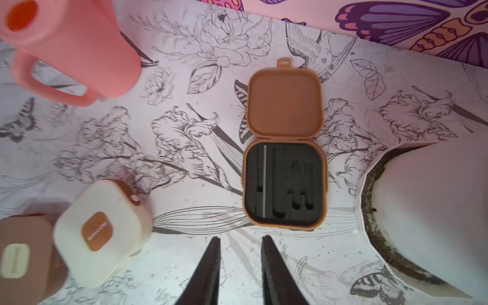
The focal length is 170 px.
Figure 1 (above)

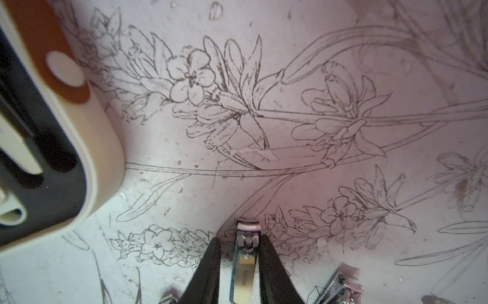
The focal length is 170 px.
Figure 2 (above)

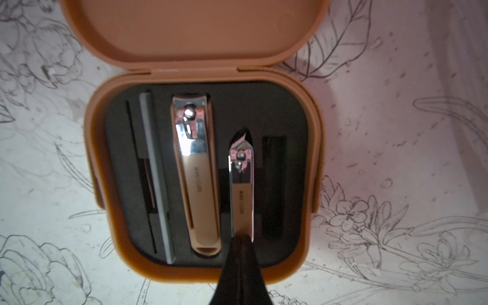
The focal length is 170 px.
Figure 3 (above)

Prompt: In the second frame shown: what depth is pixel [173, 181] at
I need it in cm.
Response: 8.7 cm.

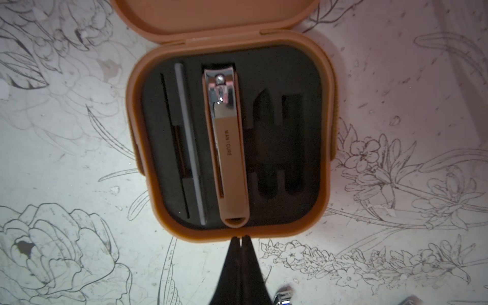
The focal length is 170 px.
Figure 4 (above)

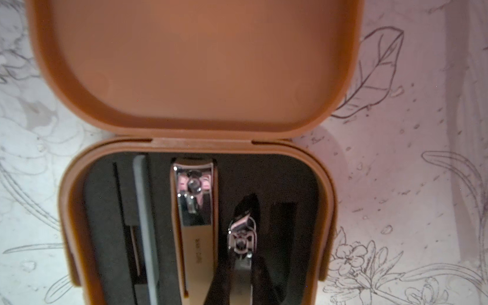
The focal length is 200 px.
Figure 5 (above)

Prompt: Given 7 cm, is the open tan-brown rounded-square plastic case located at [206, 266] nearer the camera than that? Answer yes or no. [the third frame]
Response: No.

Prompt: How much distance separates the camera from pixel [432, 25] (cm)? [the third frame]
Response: 7.8 cm.

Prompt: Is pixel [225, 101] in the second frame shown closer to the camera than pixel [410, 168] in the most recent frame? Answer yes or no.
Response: Yes.

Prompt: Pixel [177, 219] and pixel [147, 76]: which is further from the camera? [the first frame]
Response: Pixel [147, 76].

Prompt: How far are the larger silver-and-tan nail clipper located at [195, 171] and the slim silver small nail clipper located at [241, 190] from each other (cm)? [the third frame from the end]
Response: 2.4 cm.

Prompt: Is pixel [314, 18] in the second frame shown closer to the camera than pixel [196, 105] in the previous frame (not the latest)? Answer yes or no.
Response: Yes.

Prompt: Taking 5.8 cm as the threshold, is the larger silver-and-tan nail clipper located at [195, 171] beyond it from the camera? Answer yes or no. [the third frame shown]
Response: Yes.

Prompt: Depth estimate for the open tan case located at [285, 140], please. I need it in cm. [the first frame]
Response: 23.8 cm.

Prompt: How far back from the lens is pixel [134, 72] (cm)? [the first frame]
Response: 28.8 cm.

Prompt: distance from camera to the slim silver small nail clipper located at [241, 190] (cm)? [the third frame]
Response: 8.6 cm.

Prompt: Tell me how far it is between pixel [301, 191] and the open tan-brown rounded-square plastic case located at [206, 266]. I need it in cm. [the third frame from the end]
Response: 7.0 cm.

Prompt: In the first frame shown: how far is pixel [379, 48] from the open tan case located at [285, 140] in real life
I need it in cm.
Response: 20.5 cm.

